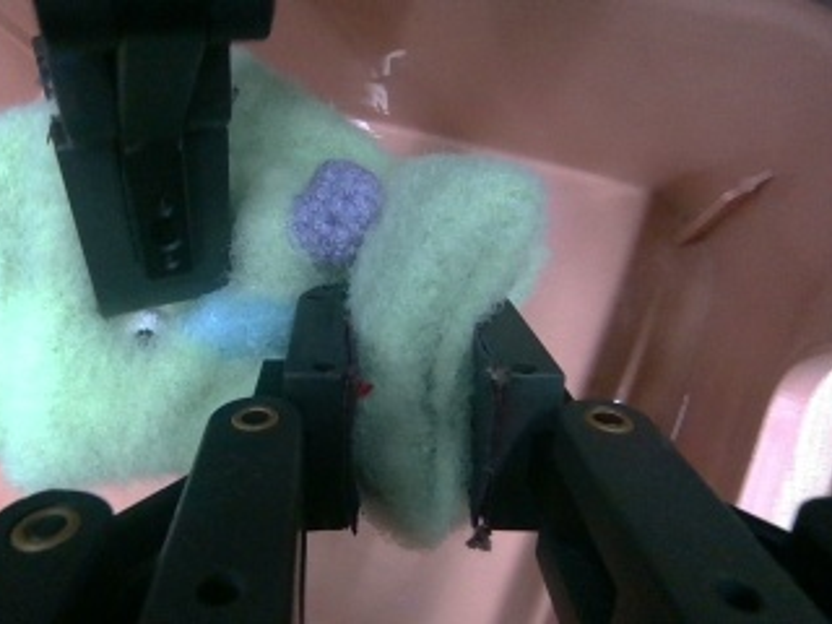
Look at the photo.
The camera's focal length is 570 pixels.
**Question:** What is the maximum extent of the purple pom-pom?
**Answer:** approximately 1.8 cm

**Question:** I'm about to grab the purple pom-pom. How wide is it?
**Answer:** approximately 1.3 cm

